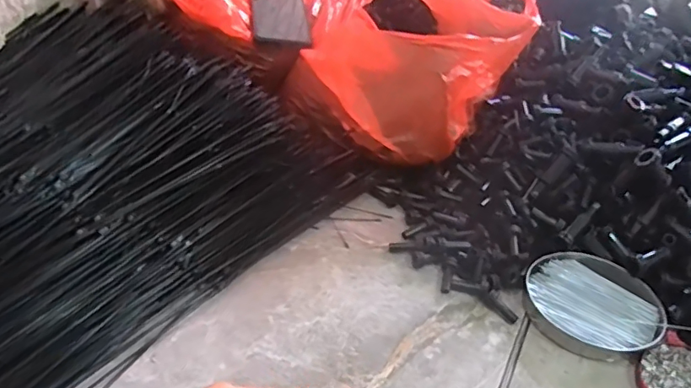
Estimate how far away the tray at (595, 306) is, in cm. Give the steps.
Opposite edges: (524, 282), (665, 335)
True size ≈ 15.5 cm
Apparent size = sqrt((665 - 524)^2 + (335 - 282)^2) = 151 px
Focal length ≈ 520 px
Depth = focal length * true size / apparent size = 520 * 15.5 / 151 = 53.4 cm
